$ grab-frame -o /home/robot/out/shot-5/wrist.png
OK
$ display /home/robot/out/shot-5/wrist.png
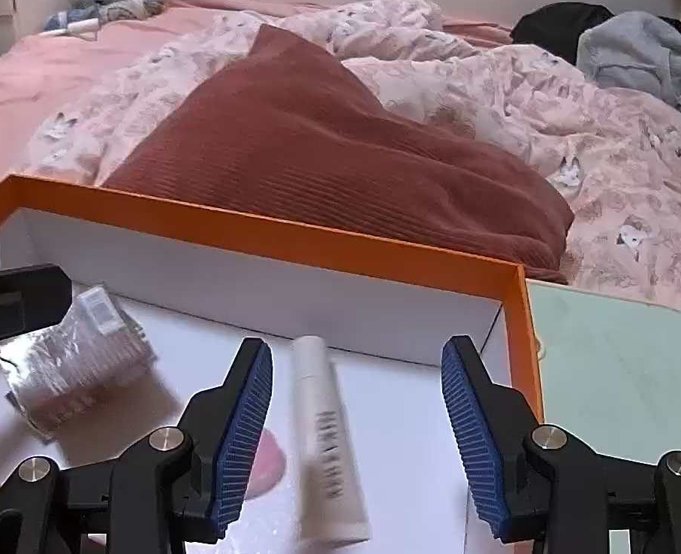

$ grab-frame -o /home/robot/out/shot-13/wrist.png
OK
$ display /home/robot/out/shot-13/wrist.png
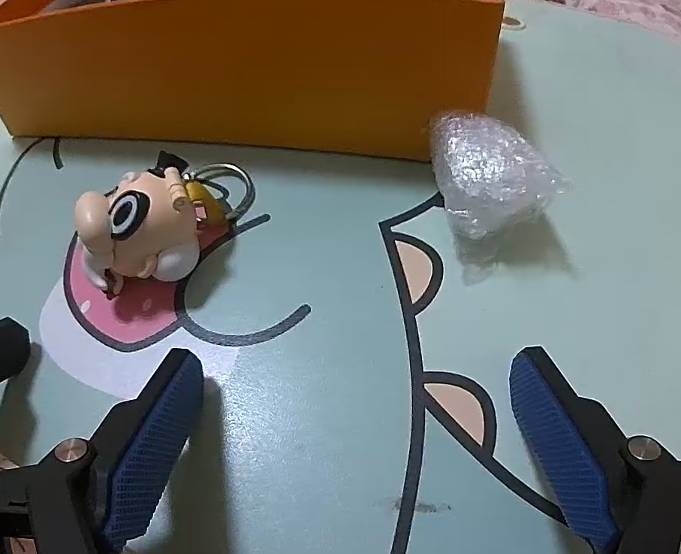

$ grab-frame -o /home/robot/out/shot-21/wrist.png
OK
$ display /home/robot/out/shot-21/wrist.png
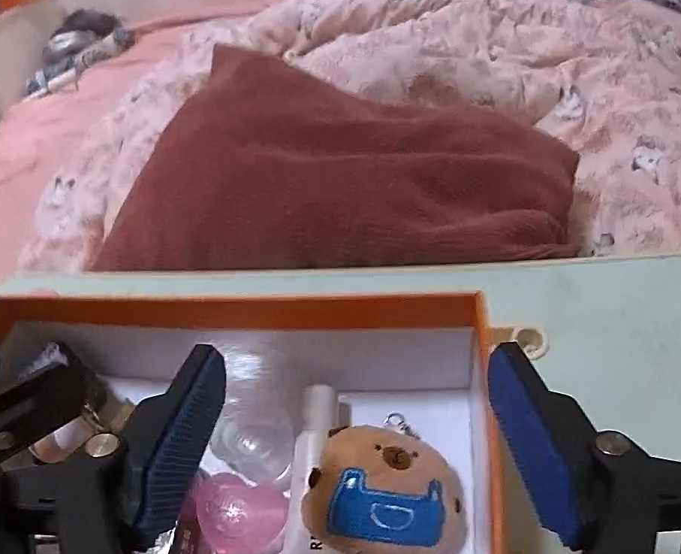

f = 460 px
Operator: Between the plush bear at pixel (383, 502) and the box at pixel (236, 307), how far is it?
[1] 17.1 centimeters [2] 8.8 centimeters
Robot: [2]
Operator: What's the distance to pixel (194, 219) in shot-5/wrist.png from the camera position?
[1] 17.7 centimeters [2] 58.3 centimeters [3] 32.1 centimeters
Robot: [1]
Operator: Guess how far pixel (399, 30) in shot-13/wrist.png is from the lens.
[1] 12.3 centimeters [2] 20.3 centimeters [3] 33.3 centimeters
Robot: [1]
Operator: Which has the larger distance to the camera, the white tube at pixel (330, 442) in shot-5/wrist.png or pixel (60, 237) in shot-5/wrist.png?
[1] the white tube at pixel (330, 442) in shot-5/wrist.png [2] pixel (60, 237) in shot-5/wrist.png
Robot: [2]
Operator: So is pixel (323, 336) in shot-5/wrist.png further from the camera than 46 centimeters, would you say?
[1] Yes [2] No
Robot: [2]
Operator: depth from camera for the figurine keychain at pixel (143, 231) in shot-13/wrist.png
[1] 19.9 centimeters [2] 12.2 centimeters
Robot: [2]
